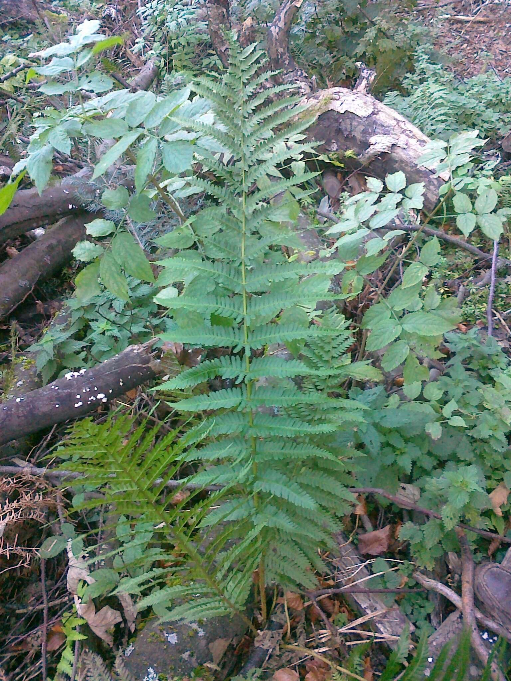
How much is the width of the fallen log @ (371, 137)? Answer in m. A rough figure will do.
About 0.2 m
Find the depth of the fallen log @ (371, 137). Answer in m. A rough figure will do.
About 1.7 m
